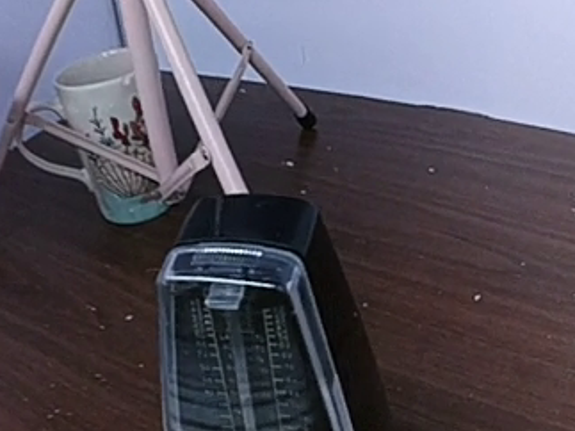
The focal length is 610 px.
Q: From this vantage point, how far off is the spot at [328, 59]? Use a full sentence.
A: Looking through the camera, the spot at [328, 59] is about 72.8 cm away.
Q: am i right that the spot at [444, 211] is further from camera than the spot at [554, 264]
A: yes
Q: In terms of depth, which comes first from the camera: the spot at [481, 312] or the spot at [392, 18]? Use a full sentence.
A: Of the spot at [392, 18] and the spot at [481, 312], the one nearer the lens is the spot at [481, 312].
Q: How far into the scene is the spot at [9, 253], counting from the camera? Use a full sentence.
A: The spot at [9, 253] lies at roughly 51.9 cm from the camera.
Q: Given 200 cm, is the spot at [324, 107] nearer the camera than that?
A: yes
Q: The spot at [9, 253] to the spot at [554, 264], how far? Use a full sentence.
A: As the crow flies, the spot at [9, 253] to the spot at [554, 264] is 46.7 cm.
